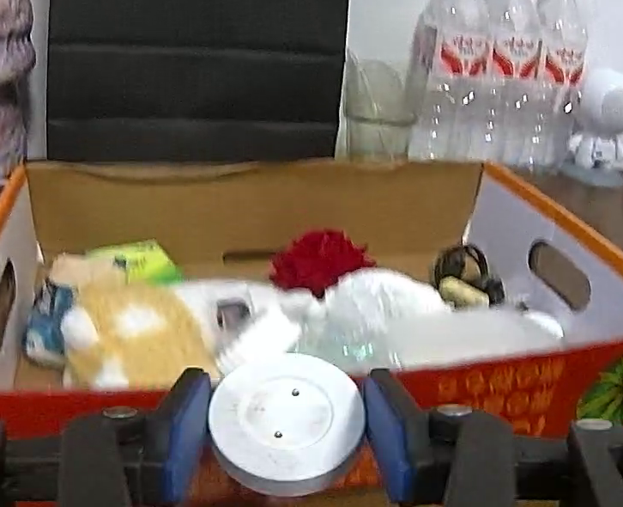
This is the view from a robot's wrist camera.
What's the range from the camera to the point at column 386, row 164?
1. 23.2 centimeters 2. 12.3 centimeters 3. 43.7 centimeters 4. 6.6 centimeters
3
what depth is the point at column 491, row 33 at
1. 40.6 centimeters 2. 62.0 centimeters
2
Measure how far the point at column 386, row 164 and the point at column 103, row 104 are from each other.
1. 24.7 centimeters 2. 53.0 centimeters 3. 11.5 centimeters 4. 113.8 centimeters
1
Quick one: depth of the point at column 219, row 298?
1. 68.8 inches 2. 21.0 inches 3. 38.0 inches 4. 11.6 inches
4
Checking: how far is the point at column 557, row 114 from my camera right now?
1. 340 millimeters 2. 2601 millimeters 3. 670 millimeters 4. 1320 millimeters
3
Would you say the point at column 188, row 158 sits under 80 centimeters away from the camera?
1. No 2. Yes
2
